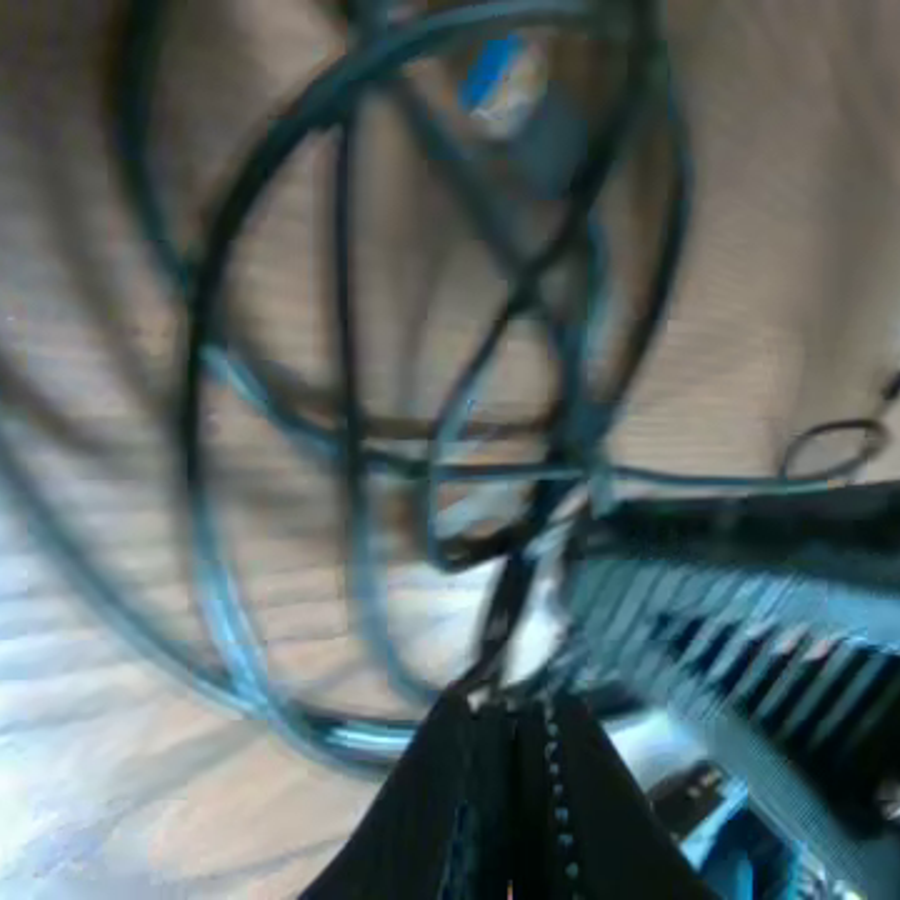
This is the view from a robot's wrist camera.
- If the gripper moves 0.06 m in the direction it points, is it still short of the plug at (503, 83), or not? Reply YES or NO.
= YES
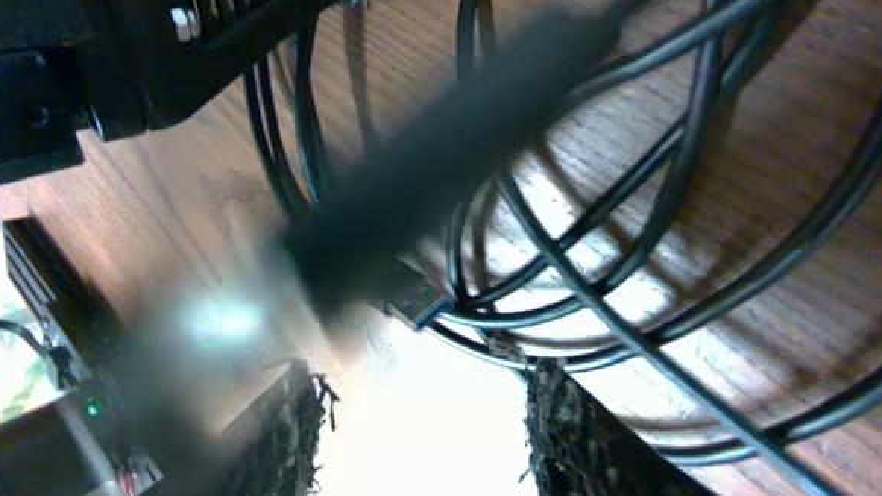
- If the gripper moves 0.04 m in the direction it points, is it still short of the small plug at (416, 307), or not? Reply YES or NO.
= YES
